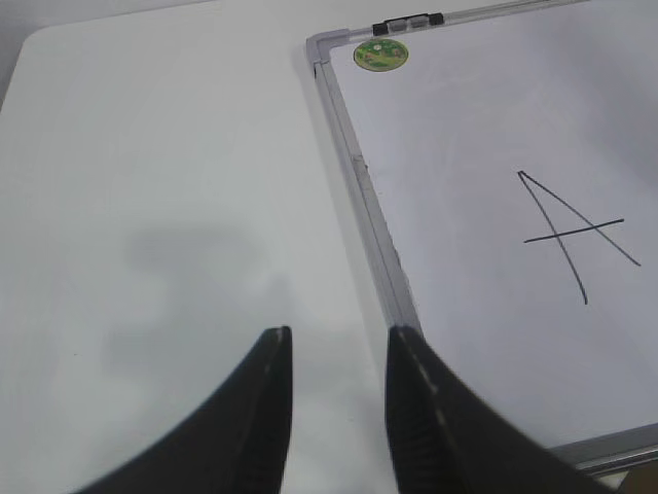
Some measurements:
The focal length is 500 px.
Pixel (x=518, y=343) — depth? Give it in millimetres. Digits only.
341
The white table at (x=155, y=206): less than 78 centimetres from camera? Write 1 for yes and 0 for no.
1
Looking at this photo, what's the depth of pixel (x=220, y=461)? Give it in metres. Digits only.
0.068
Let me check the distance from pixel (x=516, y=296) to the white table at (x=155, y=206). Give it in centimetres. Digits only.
29.5
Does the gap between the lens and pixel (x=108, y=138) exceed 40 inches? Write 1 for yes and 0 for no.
0
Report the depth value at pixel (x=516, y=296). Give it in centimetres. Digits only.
36.3
